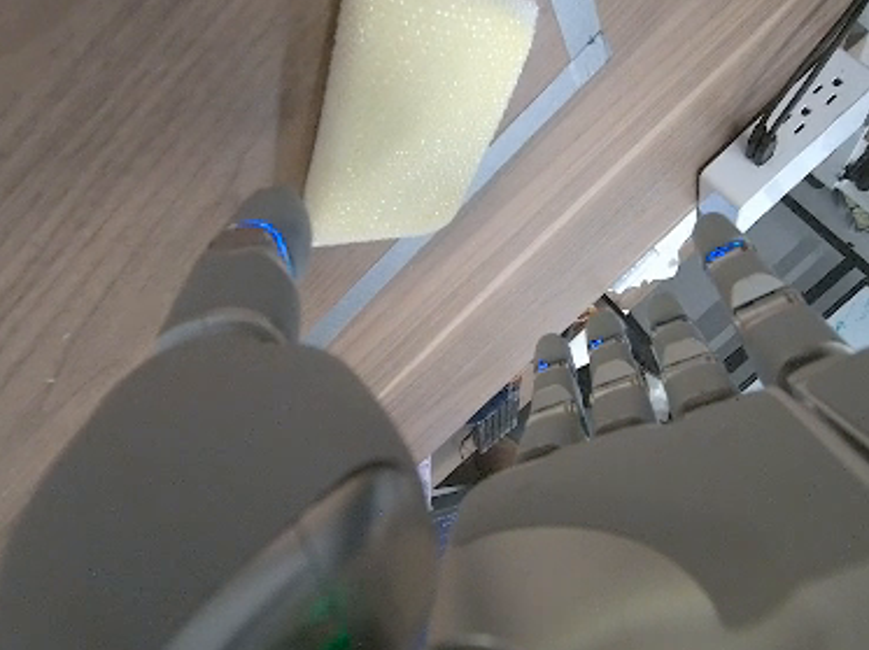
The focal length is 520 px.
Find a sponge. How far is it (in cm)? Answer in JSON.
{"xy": [415, 129], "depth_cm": 19.0}
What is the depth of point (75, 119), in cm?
13.8
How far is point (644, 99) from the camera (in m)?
0.298
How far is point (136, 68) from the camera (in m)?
0.139
